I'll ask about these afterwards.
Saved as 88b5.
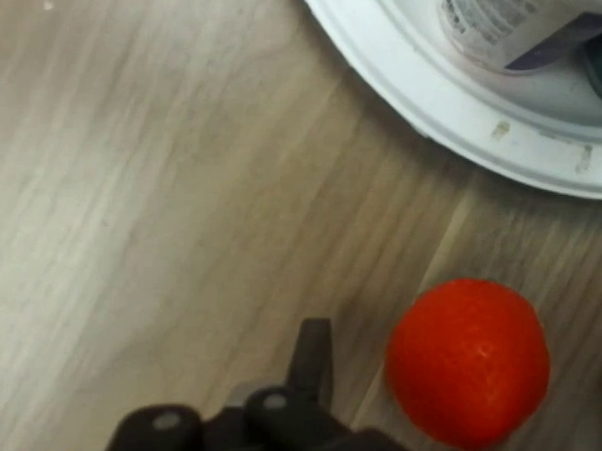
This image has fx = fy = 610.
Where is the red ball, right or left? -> right
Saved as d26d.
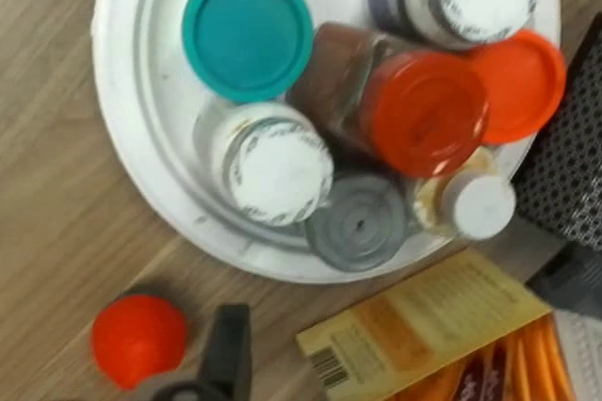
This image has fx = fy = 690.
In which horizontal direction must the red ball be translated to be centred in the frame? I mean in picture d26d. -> right
